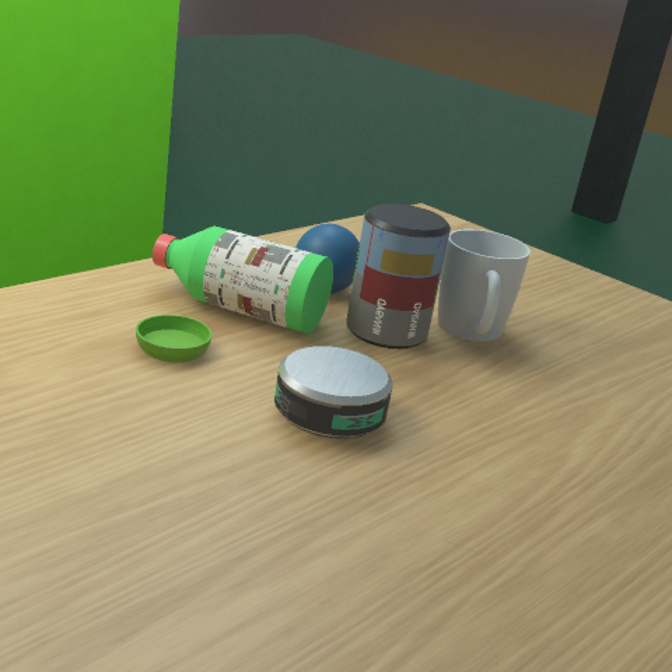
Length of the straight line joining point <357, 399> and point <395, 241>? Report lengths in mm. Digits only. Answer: 172
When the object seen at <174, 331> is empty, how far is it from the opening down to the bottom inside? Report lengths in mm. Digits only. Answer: 11
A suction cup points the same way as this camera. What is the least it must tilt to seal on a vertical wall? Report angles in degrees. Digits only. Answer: 25
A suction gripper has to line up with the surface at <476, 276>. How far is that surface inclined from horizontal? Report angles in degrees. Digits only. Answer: 88
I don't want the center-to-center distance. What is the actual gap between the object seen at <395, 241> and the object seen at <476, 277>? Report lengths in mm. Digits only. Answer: 15
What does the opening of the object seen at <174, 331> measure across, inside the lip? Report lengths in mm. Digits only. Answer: 58
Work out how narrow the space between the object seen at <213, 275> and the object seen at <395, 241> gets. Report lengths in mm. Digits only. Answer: 18
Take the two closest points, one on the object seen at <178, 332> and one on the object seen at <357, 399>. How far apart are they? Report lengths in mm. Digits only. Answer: 73
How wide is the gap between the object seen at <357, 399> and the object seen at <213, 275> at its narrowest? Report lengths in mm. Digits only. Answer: 66
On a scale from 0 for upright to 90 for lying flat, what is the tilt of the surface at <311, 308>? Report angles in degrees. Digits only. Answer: 0
